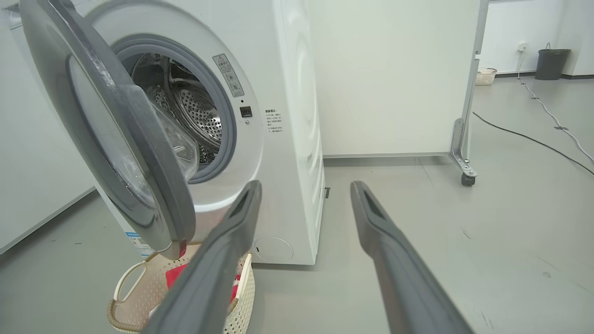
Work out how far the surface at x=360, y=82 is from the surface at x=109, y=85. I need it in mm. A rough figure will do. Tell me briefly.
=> My estimate is 855 millimeters.
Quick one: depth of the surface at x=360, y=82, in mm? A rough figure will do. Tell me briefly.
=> Somewhere near 887 millimeters.
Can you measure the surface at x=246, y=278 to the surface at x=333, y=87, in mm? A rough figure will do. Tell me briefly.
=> About 785 millimeters apart.
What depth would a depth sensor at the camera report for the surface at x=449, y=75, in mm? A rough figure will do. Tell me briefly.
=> The surface at x=449, y=75 sits about 811 millimeters away.
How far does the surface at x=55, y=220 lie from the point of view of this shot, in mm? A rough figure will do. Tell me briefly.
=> Depth: 1100 millimeters.
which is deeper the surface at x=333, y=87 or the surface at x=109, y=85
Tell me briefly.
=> The surface at x=333, y=87 sits farther back.
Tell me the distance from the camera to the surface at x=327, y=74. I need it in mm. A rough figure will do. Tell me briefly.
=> 896 millimeters or so.
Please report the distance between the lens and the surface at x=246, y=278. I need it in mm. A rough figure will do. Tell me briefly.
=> The depth is 465 millimeters.
